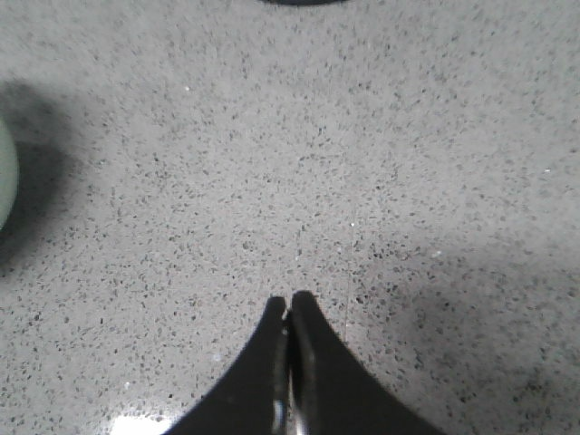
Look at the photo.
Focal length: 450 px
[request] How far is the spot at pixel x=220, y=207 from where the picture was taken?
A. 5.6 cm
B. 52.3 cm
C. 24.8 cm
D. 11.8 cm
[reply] C.
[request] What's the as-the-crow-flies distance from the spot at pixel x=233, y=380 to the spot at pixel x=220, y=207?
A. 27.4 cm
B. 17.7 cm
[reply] B.
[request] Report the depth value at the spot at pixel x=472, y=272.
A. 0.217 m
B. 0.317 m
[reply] A.
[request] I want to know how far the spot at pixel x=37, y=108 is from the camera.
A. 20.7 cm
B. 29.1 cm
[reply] B.
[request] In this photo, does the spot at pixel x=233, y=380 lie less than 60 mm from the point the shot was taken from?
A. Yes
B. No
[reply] B.
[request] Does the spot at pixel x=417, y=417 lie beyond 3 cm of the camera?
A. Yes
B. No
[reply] A.
